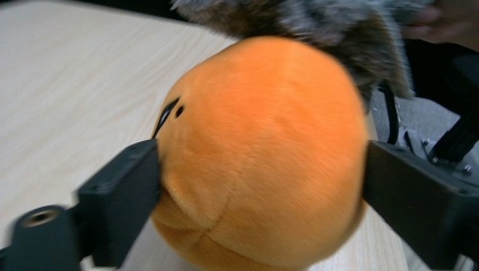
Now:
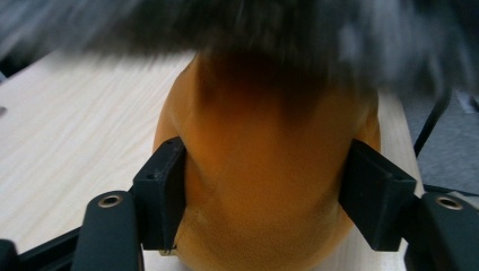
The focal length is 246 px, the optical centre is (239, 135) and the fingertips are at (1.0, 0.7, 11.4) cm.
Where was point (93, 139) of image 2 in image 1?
[64, 102]
